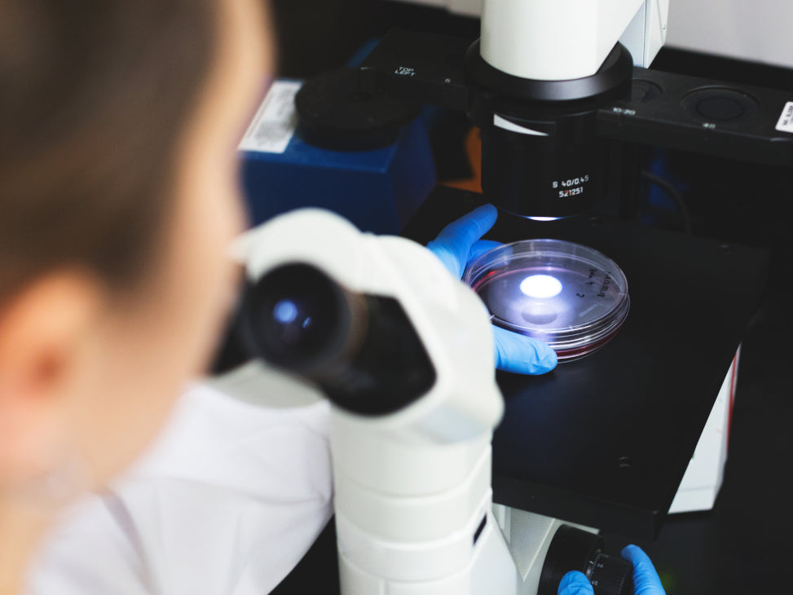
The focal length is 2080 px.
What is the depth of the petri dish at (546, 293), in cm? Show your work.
Edge pixels: (463, 280), (627, 280)
Actual size ≈ 9.0 cm
Size in pixels = 627 - 463 = 164 px
Distance = focal length × actual size / size in pixels = 2080 × 9.0 / 164 = 114.1 cm
